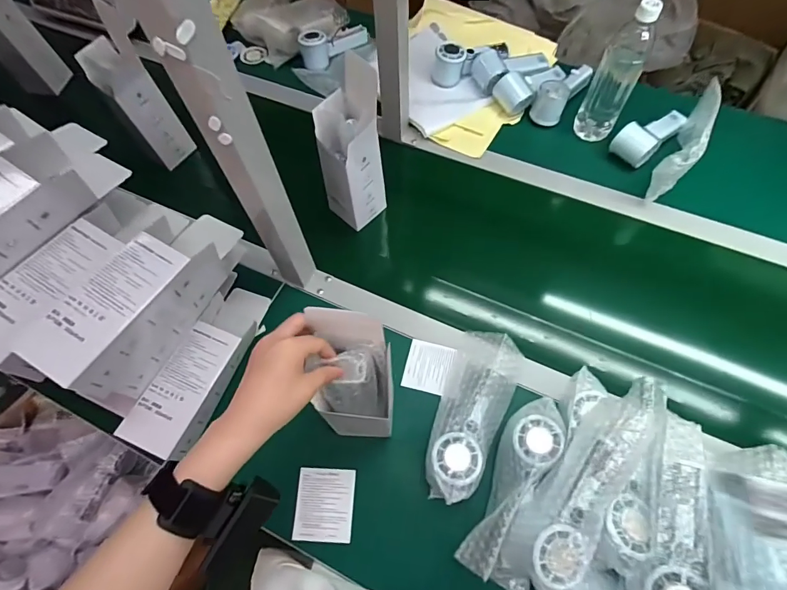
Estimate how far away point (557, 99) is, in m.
0.753
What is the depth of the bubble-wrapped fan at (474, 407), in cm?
50.9
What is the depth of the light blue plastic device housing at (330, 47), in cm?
86.9
